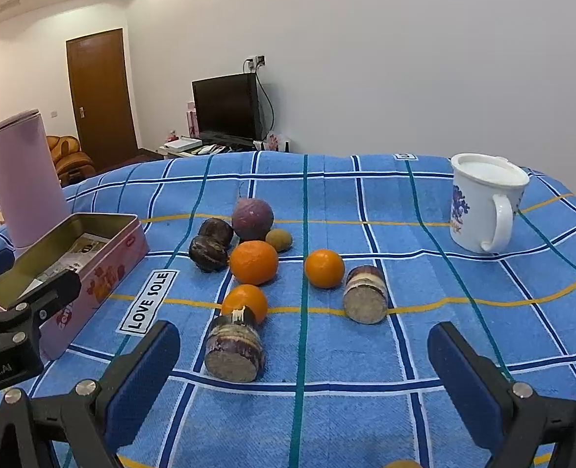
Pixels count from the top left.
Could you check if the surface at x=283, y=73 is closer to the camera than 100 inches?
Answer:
yep
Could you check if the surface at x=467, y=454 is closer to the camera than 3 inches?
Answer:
nope
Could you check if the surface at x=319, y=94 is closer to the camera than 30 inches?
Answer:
nope
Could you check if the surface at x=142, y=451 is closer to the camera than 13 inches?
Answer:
yep
